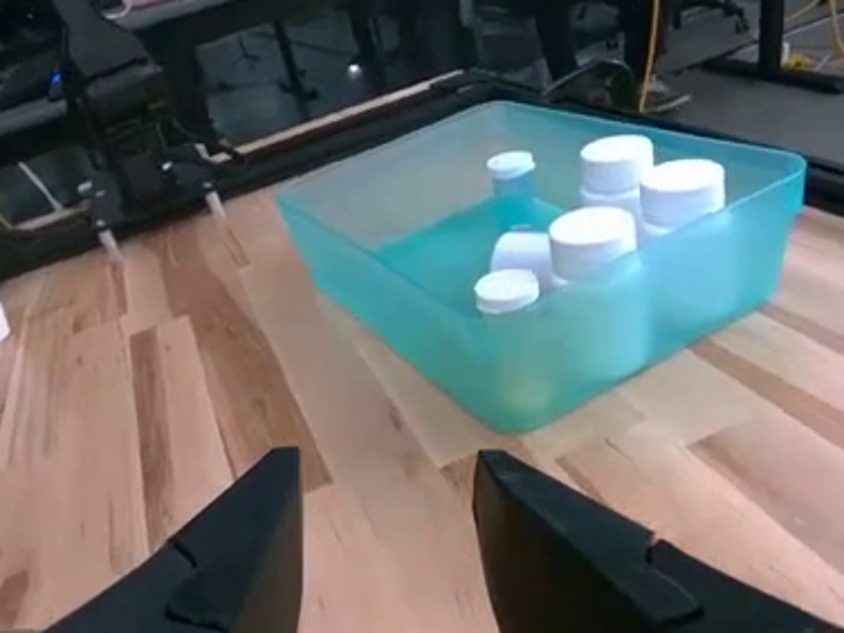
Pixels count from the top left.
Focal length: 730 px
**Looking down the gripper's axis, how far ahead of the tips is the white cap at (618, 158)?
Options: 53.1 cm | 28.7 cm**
28.7 cm

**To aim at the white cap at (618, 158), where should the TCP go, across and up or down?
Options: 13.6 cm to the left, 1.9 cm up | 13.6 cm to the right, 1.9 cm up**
13.6 cm to the right, 1.9 cm up

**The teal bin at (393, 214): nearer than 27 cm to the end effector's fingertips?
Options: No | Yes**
No

